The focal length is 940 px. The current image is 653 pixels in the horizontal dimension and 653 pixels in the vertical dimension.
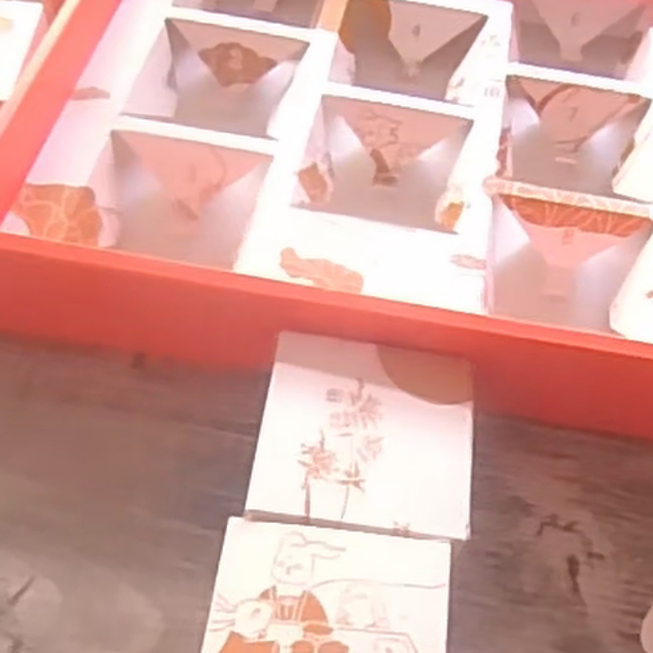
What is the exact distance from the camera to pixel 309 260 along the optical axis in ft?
1.47

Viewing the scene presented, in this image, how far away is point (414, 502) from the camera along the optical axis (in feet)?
1.21

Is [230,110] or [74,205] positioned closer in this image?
[74,205]

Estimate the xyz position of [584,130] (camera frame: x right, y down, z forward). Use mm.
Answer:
(154, -117, 548)

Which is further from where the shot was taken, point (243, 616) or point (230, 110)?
point (230, 110)

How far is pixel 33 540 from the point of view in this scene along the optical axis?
0.41 meters

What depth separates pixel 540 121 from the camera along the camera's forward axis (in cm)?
54.8

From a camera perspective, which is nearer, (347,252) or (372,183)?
(347,252)

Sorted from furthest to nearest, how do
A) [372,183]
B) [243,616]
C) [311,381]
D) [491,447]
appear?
[372,183] → [491,447] → [311,381] → [243,616]

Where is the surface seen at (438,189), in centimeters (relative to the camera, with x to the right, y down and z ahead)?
(6.4, -7.8, 52.5)

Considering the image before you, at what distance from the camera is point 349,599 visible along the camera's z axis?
34.4 centimetres

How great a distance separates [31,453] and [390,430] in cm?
16.6

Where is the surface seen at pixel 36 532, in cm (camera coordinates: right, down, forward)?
(-12.2, 8.8, 41.2)

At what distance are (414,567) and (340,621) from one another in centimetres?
3.5

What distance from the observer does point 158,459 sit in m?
0.43

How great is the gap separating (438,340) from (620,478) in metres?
0.11

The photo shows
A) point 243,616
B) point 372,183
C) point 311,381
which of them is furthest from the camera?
point 372,183

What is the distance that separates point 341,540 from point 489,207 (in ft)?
0.66

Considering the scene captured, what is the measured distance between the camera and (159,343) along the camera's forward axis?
436 millimetres

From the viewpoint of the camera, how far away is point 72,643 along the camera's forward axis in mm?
385

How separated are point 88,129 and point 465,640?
31.6 cm

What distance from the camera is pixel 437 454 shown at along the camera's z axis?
1.245 ft

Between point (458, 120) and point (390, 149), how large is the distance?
1.63 inches
